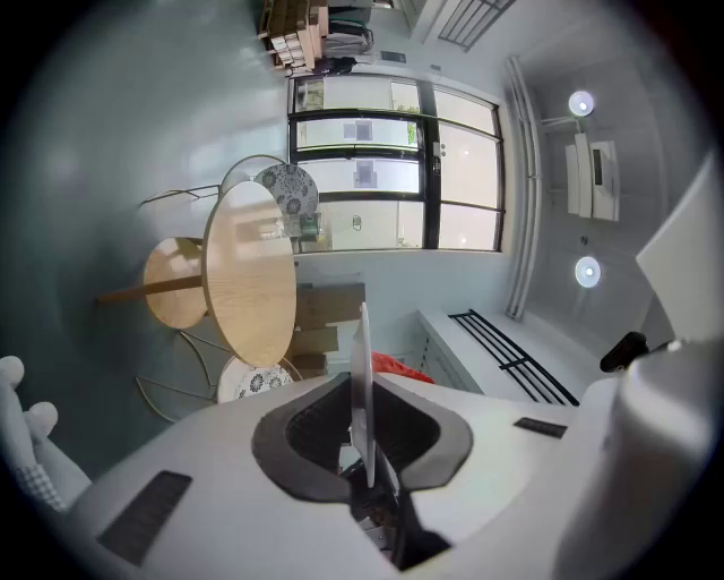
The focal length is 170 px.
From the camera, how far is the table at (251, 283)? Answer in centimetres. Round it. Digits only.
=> 40
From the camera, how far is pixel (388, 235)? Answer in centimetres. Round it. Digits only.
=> 296
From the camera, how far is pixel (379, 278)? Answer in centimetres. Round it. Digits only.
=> 288
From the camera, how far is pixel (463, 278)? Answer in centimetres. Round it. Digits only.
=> 299
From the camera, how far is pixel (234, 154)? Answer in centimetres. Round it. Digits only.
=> 213
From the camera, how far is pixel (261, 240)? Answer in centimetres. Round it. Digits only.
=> 47
